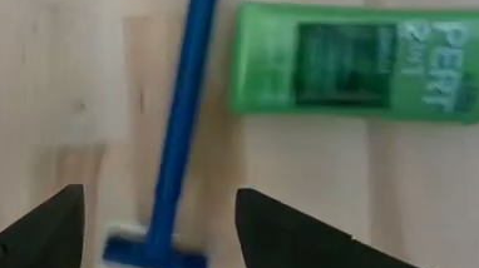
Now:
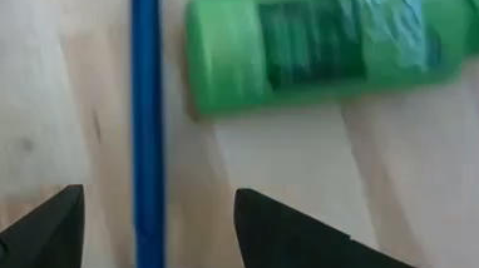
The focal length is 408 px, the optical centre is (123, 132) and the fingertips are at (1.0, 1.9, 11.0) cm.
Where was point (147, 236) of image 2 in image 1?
[162, 201]
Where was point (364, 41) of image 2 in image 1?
[394, 75]
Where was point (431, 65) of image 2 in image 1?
[458, 108]
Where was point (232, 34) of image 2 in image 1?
[268, 47]
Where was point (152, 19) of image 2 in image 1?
[205, 15]
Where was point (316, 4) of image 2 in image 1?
[355, 32]
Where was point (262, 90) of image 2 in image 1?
[286, 102]
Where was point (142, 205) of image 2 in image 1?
[163, 175]
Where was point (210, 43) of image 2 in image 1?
[247, 51]
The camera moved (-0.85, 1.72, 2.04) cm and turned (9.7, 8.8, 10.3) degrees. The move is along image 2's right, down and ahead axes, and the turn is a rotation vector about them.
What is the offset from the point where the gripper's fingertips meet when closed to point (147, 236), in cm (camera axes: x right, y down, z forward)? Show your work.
Same point in image 1: (162, 201)
Lens distortion: small
Without the rotation = (162, 201) rotated by (-9.7, -8.8, -10.3) degrees = (118, 271)
Shift in y = 271 - 236 = 35 px
Pixels from centre = 271 - 132 = 139 px
Depth = (focal length * move down - pixels from centre * move ahead) / shift = (408 * 1.72 - 139 * 2.04) / 35 = (701.76 - 283.56) / 35 = 418.2 / 35 = 11.9 cm
Right of the camera = (x - centre x) * depth / focal length = (147 - 123) * 11.9 / 408 = 0.7 cm
Down from the camera = (y - centre y) * depth / focal length = (236 - 132) * 11.9 / 408 = 3.0 cm
Offset = (right, down, depth) - fingertips = (0.7, 3.0, 11.9) - (1.0, 1.9, 11.0) = (-0.3, 1.1, 0.9) cm
Between the fingers? maybe
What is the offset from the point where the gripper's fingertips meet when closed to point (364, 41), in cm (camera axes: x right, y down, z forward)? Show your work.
Same point in image 1: (394, 75)
Lens distortion: small
Without the rotation = (394, 75) rotated by (-9.7, -8.8, -10.3) degrees = (301, 108)
Shift in y = 108 - 41 = 67 px
Pixels from centre = 108 - 132 = -24 px
Depth = (focal length * move down - pixels from centre * move ahead) / shift = (408 * 1.72 - (-24) * 2.04) / 67 = (701.76 - (-48.96)) / 67 = 750.72 / 67 = 11.2 cm
Right of the camera = (x - centre x) * depth / focal length = (364 - 123) * 11.2 / 408 = 6.6 cm
Down from the camera = (y - centre y) * depth / focal length = (41 - 132) * 11.2 / 408 = -2.5 cm
Offset = (right, down, depth) - fingertips = (6.6, -2.5, 11.2) - (1.0, 1.9, 11.0) = (5.6, -4.4, 0.2) cm
Between the fingers? no
